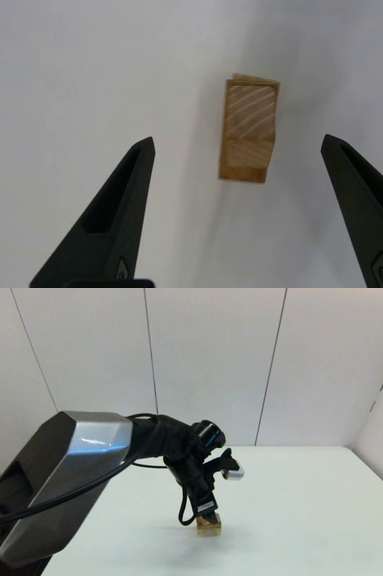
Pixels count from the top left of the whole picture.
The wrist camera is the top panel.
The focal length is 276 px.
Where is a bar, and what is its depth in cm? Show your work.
Pixel: (243, 172)
Opposite edges: (222, 126), (275, 131)
Apparent size = sqrt((275 - 222)^2 + (131 - 126)^2) = 53 px
Real size ≈ 2.9 cm
Depth = focal length * real size / apparent size = 276 * 2.9 / 53 = 15.1 cm
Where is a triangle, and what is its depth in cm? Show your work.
Pixel: (250, 121)
Opposite edges: (222, 126), (275, 131)
Apparent size = sqrt((275 - 222)^2 + (131 - 126)^2) = 53 px
Real size ≈ 2.9 cm
Depth = focal length * real size / apparent size = 276 * 2.9 / 53 = 15.1 cm
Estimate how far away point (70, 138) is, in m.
0.212
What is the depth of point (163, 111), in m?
0.202
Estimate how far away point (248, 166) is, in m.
0.161
